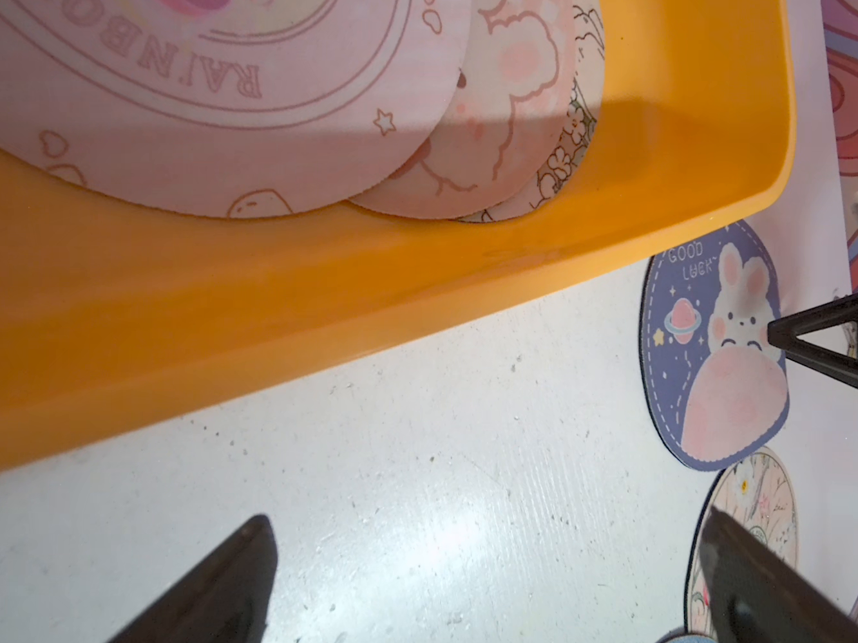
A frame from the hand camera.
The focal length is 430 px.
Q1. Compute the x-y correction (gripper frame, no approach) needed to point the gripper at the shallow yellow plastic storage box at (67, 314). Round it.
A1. left 0.11 m; up 0.03 m

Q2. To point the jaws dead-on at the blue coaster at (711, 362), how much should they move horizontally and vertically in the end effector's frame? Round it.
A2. right 0.16 m; down 0.09 m

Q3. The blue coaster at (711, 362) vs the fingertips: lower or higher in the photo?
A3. higher

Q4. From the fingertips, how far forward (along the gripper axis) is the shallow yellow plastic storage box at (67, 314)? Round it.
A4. 0.04 m

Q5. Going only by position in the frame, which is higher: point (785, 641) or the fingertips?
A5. the fingertips

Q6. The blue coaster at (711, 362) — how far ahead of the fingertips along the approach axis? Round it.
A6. 0.19 m

